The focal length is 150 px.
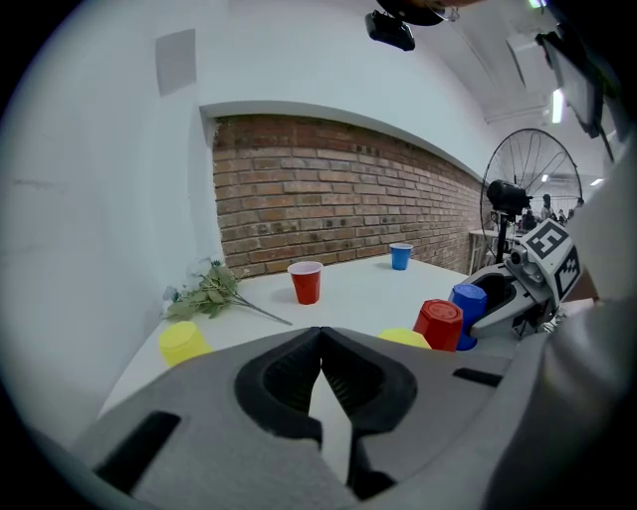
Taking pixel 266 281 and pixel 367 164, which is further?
pixel 367 164

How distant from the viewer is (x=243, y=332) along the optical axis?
225 mm

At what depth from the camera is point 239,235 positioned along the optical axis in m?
0.61

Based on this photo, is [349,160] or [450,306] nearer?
[450,306]

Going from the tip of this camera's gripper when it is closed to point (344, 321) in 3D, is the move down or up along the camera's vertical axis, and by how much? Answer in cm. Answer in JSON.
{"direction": "down", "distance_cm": 6.1}

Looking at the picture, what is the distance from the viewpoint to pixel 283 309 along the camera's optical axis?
29.4 centimetres

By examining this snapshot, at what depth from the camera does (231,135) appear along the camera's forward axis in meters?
0.51

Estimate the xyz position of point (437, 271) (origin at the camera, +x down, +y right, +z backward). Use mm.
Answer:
(52, 381, -408)

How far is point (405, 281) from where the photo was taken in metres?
0.37

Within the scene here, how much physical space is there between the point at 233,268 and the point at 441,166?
174.2 centimetres

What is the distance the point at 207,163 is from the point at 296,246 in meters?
0.53

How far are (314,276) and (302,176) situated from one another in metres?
0.55

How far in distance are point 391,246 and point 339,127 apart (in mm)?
701

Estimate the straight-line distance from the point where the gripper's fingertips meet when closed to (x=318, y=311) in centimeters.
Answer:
18.0

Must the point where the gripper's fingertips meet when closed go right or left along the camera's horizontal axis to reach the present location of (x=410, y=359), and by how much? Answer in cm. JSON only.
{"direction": "right", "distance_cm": 3.2}

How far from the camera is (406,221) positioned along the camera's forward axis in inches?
36.57

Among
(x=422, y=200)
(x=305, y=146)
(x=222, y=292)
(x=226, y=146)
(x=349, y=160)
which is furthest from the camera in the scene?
(x=422, y=200)

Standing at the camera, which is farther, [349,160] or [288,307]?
[349,160]

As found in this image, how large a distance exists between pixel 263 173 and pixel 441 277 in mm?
768

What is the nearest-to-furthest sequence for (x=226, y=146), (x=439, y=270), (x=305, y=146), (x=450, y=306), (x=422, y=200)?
(x=450, y=306) < (x=439, y=270) < (x=226, y=146) < (x=305, y=146) < (x=422, y=200)

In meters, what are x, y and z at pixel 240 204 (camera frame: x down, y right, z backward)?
(-0.217, -0.336, -0.583)

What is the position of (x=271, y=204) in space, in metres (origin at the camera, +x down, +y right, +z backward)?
(-0.224, -0.210, -0.629)

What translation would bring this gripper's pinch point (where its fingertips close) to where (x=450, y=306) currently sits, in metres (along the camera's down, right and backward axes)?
(0.003, 0.138, -0.021)

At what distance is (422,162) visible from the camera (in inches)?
35.71

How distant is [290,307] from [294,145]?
69.6 centimetres

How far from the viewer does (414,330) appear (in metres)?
0.14

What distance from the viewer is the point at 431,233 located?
1.06 metres
